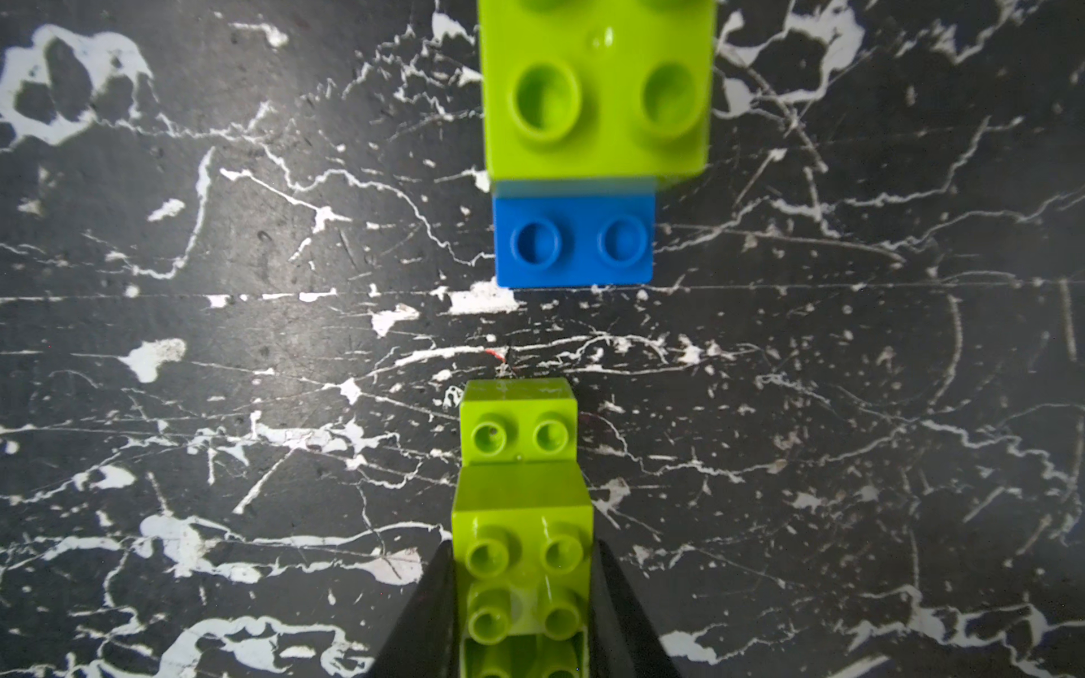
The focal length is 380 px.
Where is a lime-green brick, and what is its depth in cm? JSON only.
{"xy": [597, 72], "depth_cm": 5.1}
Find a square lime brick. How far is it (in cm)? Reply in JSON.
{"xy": [517, 415], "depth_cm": 9.8}
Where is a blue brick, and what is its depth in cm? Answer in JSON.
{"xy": [570, 241], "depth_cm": 7.4}
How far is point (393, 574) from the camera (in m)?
0.133
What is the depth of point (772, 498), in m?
0.134
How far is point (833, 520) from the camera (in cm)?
13.7
